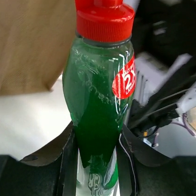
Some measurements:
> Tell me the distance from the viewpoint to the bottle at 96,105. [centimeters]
10.0 cm, roughly.
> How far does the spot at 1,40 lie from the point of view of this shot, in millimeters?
Depth: 255 mm.
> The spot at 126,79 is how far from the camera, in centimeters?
9.6 cm, roughly.
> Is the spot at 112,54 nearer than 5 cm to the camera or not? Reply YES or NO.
NO
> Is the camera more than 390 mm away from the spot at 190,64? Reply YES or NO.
NO
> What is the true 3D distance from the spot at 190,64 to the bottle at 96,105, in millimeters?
~115 mm
